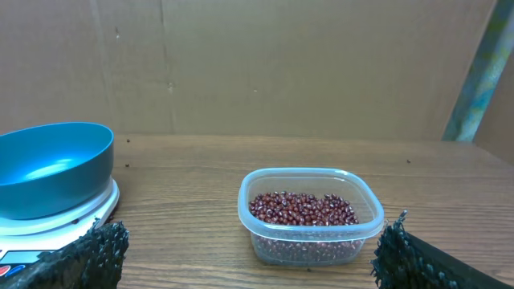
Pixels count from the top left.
Input: Am I, at my fingertips, closer than 200 millimetres to the scale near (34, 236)? True or false?
Output: False
Input: State the lateral offset of the blue bowl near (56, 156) with respect to the gripper tips. Tell me briefly.
Output: 306 millimetres left, more or less.
Input: How much more forward travel do the fingers need to be level with the blue bowl? Tell me briefly.
Output: About 278 millimetres, forward only.
